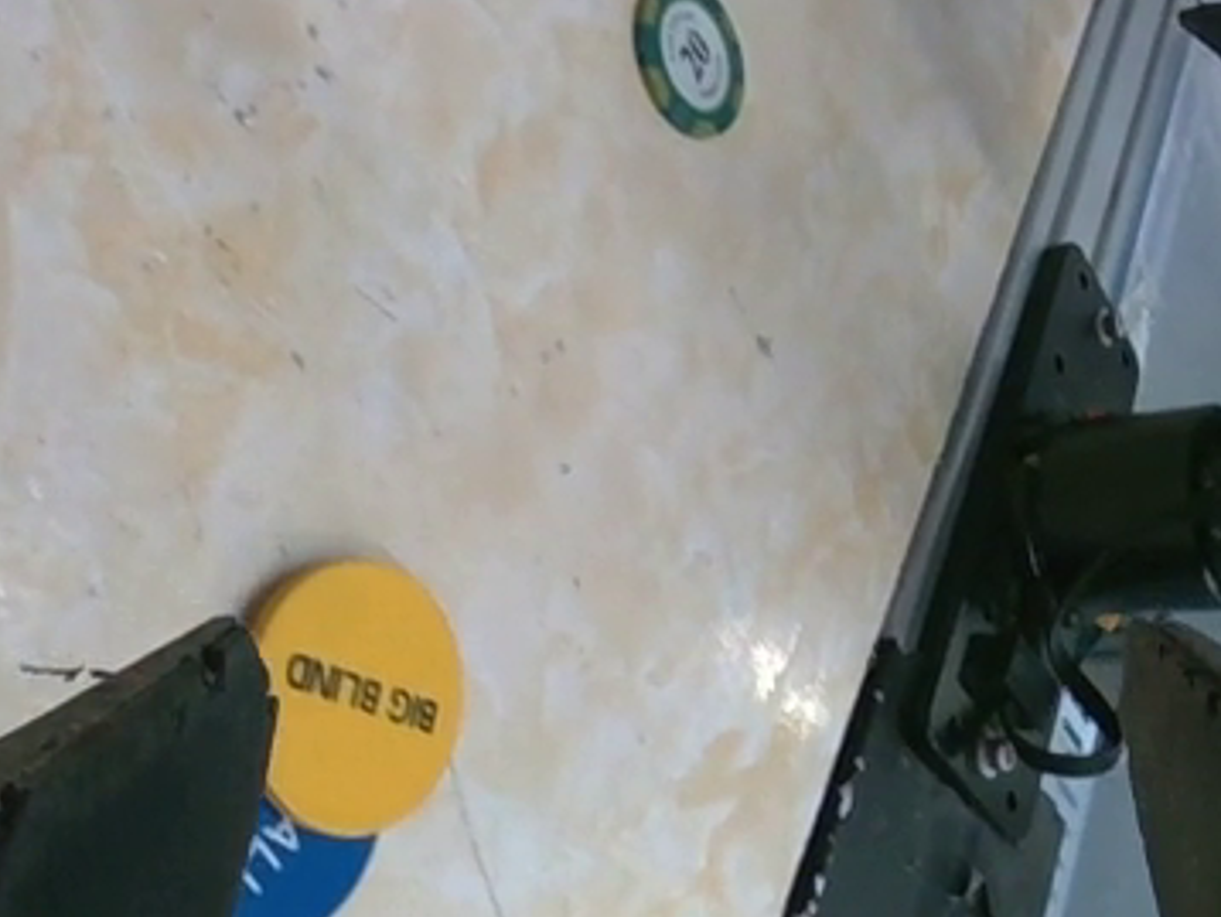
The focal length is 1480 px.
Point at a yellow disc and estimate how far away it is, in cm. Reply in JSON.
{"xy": [352, 622], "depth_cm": 25.7}
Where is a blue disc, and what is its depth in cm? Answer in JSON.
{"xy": [301, 867], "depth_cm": 24.8}
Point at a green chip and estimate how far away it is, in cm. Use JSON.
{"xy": [694, 73], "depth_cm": 35.9}
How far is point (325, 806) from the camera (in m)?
0.25
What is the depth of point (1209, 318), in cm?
62.7
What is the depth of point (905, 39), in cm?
45.0
